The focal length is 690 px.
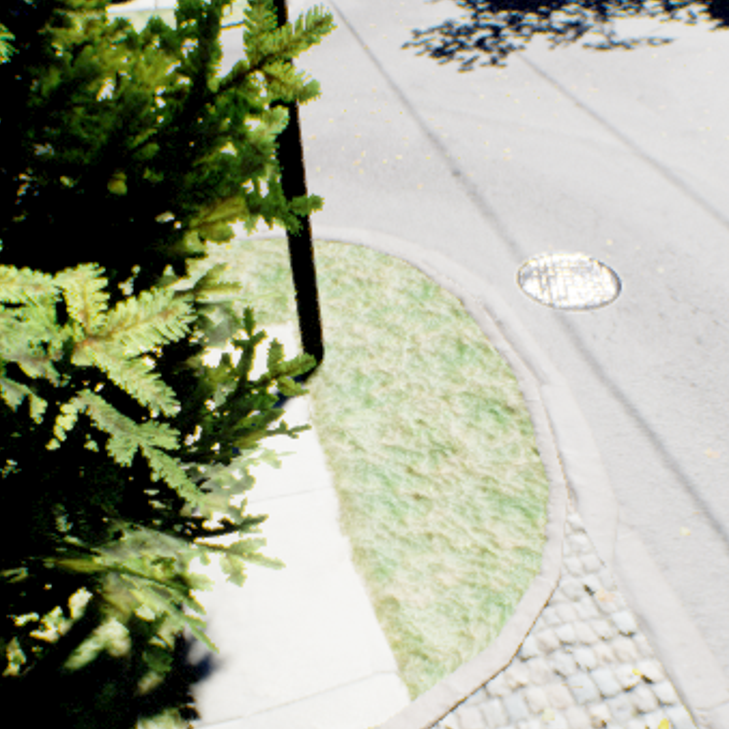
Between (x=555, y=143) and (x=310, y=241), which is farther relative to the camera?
(x=555, y=143)

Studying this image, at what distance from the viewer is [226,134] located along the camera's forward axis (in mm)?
2374

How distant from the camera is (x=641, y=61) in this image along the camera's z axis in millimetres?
13344

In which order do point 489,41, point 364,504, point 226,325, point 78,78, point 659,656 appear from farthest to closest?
point 489,41, point 364,504, point 659,656, point 226,325, point 78,78

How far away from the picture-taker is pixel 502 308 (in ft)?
24.5

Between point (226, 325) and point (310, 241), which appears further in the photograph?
point (310, 241)

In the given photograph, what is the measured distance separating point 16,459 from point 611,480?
14.2ft

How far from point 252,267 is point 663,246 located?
4.84 m

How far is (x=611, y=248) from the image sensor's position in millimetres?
8297

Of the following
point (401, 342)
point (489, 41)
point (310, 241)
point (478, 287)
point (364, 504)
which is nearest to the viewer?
point (364, 504)

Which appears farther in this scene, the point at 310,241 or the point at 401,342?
the point at 401,342

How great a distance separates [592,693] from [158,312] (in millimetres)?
3851

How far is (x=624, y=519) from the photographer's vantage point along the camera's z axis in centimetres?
520

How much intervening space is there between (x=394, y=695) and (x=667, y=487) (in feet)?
9.30

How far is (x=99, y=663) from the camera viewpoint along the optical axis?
14.5ft

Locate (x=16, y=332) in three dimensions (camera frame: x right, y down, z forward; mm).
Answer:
(-941, -76, 1905)

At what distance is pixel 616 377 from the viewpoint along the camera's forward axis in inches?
258

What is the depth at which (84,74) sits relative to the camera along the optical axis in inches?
95.6

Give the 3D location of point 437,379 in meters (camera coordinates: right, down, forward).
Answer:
(0.69, 0.17, 6.47)

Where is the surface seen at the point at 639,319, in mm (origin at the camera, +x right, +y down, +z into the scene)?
(2882, -436, 7239)

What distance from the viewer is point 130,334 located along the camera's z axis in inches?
66.9

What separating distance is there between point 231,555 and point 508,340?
4.61 m

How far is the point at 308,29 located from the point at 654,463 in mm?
4650
